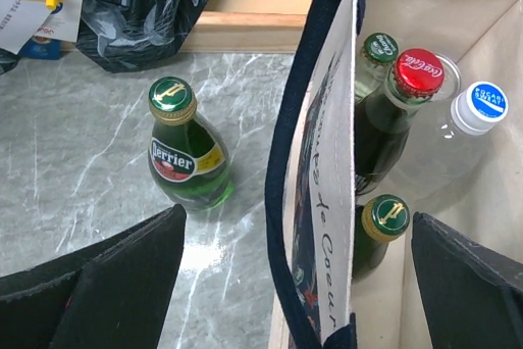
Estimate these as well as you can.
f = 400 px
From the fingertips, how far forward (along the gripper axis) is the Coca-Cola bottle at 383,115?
around 9.7 centimetres

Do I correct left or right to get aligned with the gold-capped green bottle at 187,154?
left

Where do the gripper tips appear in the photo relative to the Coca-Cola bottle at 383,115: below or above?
below

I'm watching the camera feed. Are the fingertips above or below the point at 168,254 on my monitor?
above

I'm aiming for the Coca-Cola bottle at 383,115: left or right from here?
right

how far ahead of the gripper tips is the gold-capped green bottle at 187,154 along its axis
around 11.0 centimetres

